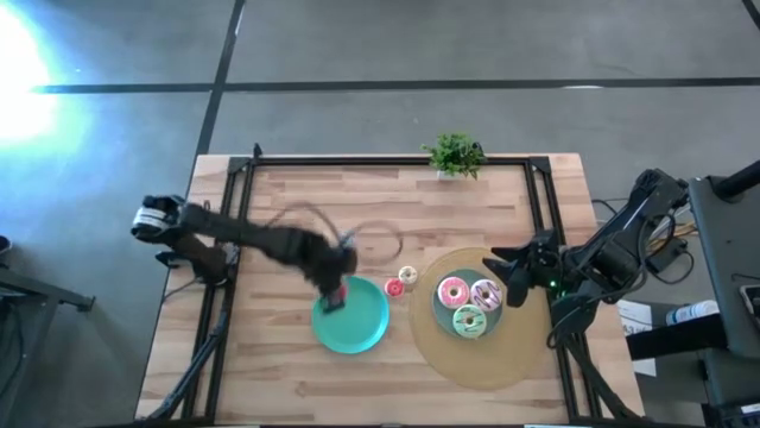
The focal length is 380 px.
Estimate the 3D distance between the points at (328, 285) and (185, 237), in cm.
31.7
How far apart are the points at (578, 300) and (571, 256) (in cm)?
32.8
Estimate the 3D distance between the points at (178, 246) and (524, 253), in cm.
69.9
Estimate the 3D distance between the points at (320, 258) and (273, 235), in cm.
10.6
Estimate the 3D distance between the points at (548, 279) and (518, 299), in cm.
7.3
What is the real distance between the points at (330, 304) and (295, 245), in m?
0.18
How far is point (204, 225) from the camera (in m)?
0.67
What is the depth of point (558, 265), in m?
0.68
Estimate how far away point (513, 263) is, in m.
0.70
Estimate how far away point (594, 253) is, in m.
0.63
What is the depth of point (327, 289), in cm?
85.9
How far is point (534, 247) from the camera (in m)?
0.68
